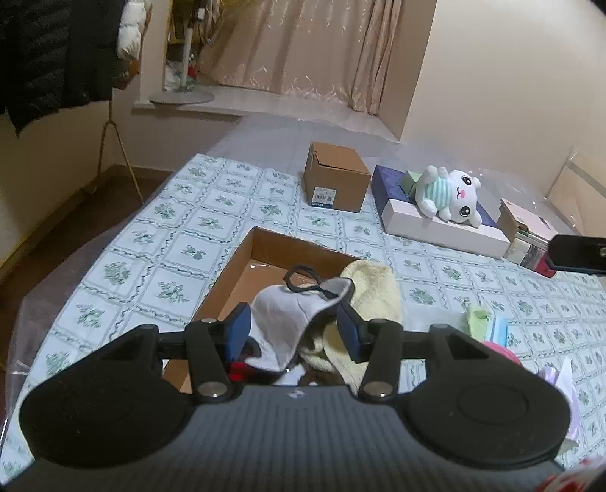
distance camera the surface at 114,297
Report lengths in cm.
33.3 centimetres
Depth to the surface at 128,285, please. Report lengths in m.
0.355 metres
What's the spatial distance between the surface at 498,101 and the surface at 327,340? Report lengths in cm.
160.8 centimetres
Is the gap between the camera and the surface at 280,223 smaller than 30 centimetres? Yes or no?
No
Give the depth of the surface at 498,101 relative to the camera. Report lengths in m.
1.113 metres
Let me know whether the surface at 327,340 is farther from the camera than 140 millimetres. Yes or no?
Yes
